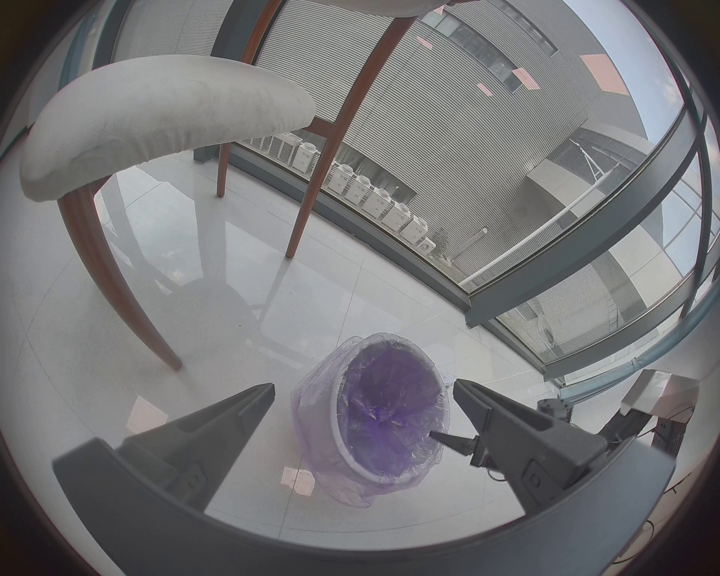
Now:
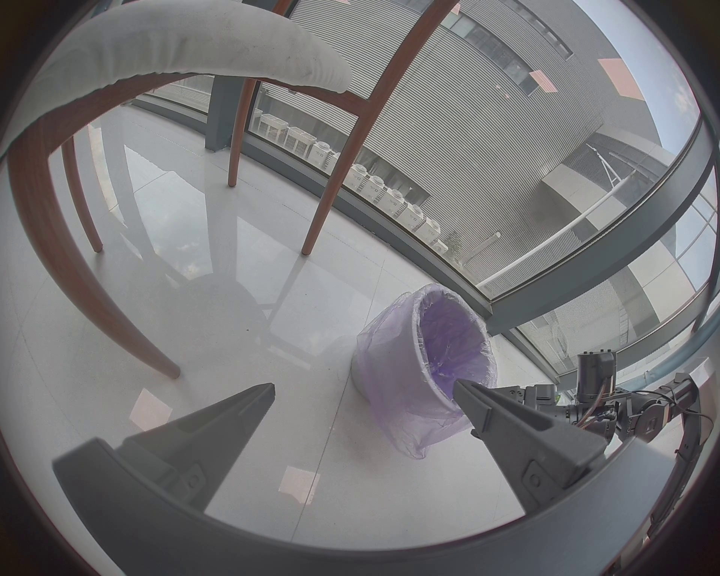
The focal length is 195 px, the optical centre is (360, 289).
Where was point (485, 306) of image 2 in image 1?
[464, 300]
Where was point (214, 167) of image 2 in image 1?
[203, 178]
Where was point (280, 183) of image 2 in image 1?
[265, 191]
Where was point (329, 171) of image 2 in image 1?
[308, 178]
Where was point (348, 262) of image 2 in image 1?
[330, 263]
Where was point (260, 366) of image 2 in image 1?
[251, 359]
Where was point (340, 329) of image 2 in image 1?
[323, 324]
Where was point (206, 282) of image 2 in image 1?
[201, 286]
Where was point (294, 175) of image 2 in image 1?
[278, 183]
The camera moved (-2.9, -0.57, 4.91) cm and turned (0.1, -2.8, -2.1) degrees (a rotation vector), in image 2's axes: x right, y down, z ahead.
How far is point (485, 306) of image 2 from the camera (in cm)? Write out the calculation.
In image 1: (464, 300)
Lens distortion: too large to triangulate
Depth ≈ 83.7 cm
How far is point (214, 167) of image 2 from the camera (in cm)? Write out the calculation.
In image 1: (203, 178)
Lens distortion: too large to triangulate
Depth ≈ 49.9 cm
